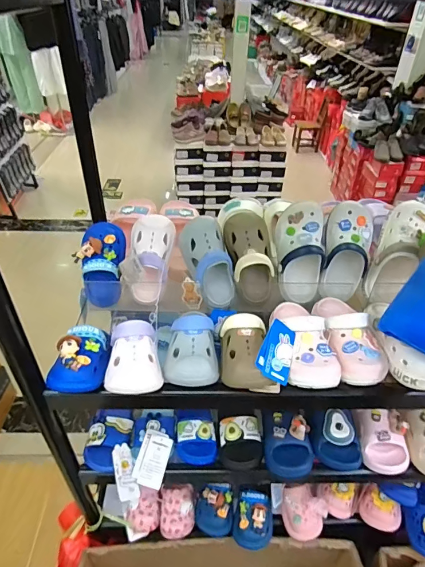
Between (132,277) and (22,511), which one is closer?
(132,277)

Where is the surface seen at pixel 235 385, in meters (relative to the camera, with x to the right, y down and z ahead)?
(0.033, 0.149, 0.561)

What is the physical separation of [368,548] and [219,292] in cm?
67.6

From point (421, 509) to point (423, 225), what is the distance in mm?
640

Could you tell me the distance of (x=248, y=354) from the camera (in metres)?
0.58

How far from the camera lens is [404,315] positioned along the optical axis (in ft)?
1.91

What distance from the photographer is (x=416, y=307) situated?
0.57 metres

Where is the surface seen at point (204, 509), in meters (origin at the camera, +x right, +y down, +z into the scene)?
(-0.019, 0.517, 0.876)

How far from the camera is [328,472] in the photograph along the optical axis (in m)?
0.76

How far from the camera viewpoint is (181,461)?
2.478 feet

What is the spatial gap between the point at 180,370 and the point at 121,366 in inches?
3.42

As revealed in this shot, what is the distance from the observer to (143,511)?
0.87 m

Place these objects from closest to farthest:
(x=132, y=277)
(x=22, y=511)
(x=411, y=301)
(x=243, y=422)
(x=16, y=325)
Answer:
(x=16, y=325) → (x=411, y=301) → (x=132, y=277) → (x=243, y=422) → (x=22, y=511)

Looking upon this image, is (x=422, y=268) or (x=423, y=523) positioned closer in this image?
(x=422, y=268)

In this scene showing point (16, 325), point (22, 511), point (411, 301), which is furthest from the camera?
point (22, 511)

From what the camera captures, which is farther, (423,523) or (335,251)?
(423,523)

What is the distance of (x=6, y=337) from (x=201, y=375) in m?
0.28

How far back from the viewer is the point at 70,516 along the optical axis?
0.97m

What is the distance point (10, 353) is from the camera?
525mm

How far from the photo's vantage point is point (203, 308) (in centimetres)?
74.8

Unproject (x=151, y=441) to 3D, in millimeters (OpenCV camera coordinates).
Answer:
(-120, 311, 753)

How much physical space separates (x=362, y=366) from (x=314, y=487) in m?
0.52

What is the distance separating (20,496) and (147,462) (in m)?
1.23
